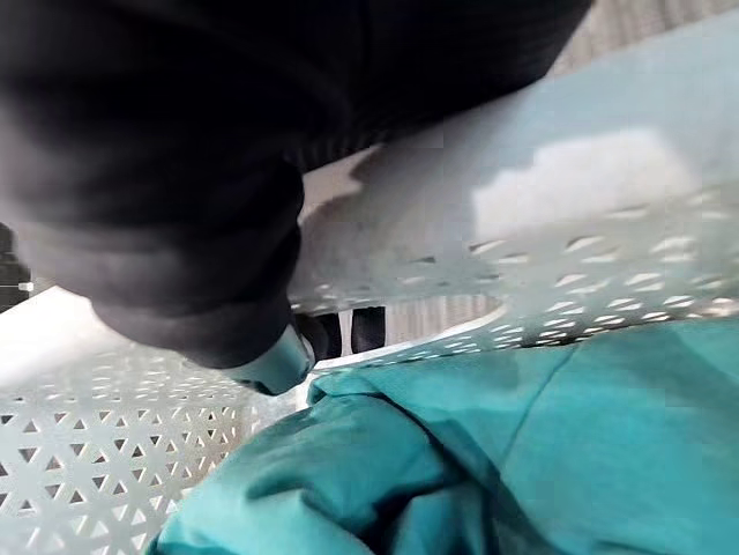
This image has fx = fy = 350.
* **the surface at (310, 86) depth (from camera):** 4.4 cm
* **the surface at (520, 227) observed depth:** 6.1 cm
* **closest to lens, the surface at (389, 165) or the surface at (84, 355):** the surface at (389, 165)
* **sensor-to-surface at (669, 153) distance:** 5.1 cm
